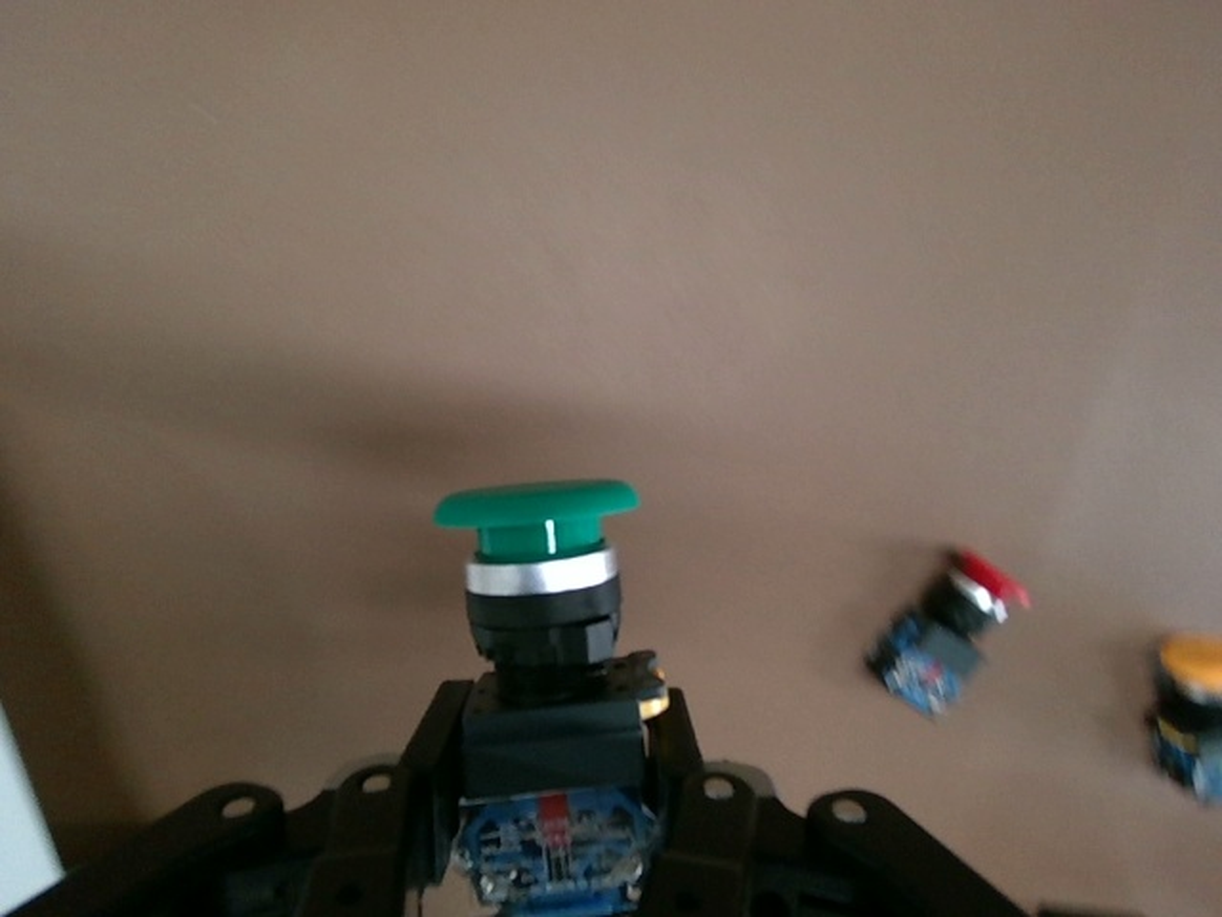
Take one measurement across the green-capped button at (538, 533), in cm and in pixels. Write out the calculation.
Actual size ≈ 1.4 cm
Edge pixels: (534, 485), (541, 561)
Apparent size = √((541 - 534)² + (561 - 485)²) = 76 px
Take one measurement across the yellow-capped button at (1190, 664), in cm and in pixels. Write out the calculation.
Actual size ≈ 3.1 cm
Edge pixels: (1190, 635), (1190, 692)
Apparent size = 692 - 635 = 57 px
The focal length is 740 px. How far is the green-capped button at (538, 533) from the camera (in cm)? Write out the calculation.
Distance from the camera = focal length × actual size / apparent size = 740 × 1.4 / 76 = 13.6 cm
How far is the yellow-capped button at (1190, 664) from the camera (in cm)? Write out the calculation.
Distance from the camera = focal length × actual size / apparent size = 740 × 3.1 / 57 = 40.2 cm
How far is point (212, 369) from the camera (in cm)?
32.5
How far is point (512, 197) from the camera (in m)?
0.325
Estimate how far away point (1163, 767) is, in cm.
40.8
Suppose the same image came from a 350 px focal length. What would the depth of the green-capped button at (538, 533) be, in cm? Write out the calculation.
Distance from the camera = focal length × actual size / apparent size = 350 × 1.4 / 76 = 6.4 cm
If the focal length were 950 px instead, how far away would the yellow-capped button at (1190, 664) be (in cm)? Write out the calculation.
Distance from the camera = focal length × actual size / apparent size = 950 × 3.1 / 57 = 51.7 cm
